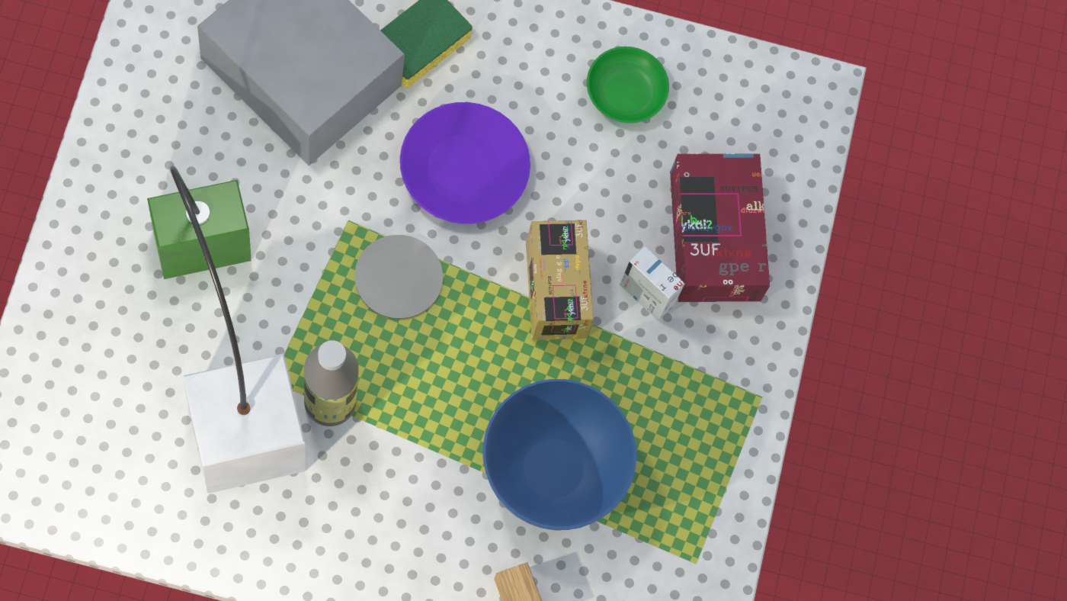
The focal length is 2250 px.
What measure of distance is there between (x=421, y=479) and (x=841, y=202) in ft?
4.15

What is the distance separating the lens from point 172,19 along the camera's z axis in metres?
2.74

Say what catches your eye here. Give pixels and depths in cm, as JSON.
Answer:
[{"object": "box", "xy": [302, 65], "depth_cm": 263.7}]

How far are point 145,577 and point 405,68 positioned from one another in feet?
2.23

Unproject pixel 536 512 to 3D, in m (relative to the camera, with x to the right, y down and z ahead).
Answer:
(0.003, 0.242, 2.572)

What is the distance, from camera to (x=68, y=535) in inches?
99.68

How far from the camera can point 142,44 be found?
2727 mm

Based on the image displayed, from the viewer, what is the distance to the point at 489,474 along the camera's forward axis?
2545mm

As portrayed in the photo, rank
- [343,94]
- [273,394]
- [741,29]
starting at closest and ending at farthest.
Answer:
[273,394] → [343,94] → [741,29]

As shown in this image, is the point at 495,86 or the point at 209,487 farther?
the point at 495,86

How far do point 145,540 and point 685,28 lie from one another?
0.91 metres

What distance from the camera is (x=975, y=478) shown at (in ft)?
11.50

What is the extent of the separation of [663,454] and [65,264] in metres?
0.73

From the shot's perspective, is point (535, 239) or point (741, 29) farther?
point (741, 29)

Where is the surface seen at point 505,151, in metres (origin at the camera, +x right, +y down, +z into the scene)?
(-0.034, -0.180, 2.719)

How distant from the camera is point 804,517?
11.349 feet

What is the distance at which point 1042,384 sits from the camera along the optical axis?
3.56 m

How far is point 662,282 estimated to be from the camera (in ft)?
8.54
